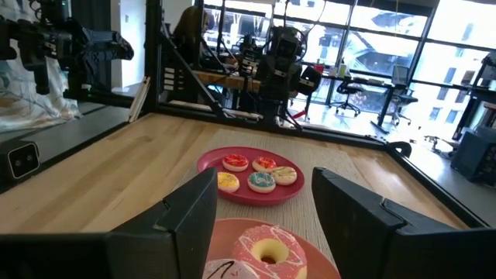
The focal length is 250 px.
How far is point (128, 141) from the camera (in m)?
0.561
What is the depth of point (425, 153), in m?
3.665
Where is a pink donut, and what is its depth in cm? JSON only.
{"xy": [267, 249], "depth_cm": 27.7}
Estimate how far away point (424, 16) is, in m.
4.155
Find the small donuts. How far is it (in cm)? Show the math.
Pixel: (261, 180)
Opposite edges: (248, 182), (275, 182)
Apparent span = 275 - 248 = 27 px
Actual span ≈ 4.7 cm
Distance = focal length × actual span / apparent span = 250 × 4.7 / 27 = 43.5 cm
